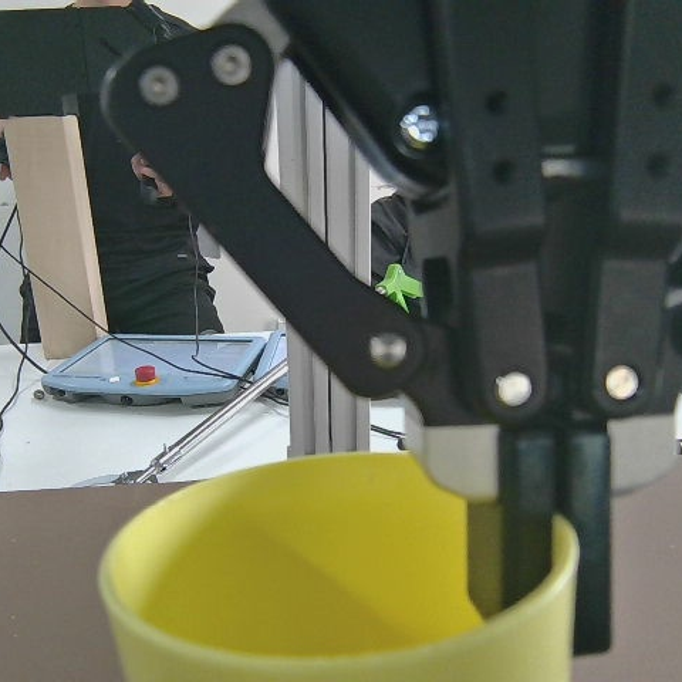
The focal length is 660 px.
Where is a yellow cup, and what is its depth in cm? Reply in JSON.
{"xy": [309, 567], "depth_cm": 17.0}
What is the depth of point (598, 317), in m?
0.110
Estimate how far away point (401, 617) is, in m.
0.169
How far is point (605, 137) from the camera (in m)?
0.106
